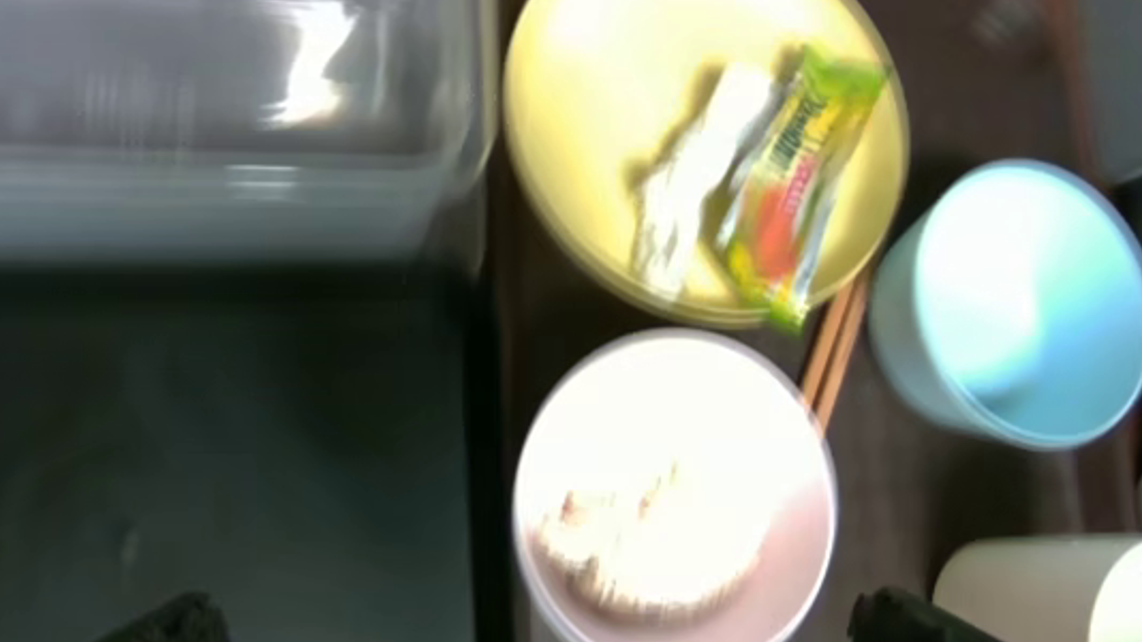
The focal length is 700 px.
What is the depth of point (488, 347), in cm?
26.0
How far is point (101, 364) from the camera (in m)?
0.253
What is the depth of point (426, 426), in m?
0.274
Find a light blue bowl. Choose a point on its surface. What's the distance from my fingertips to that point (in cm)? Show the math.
Where the fingertips would meet: at (529, 626), depth ≈ 9.5 cm
Light blue bowl: at (1012, 311), depth ≈ 33.5 cm
Forward = object depth − fingertip depth = 33.5 − 9.5 = 24.0 cm
Right of the fingertips ≈ 23.3 cm
Down from the fingertips ≈ -6.7 cm
Total distance = √(forward² + right² + down²) = √(24.0² + 23.3² + (-6.7)²) = 34.1 cm
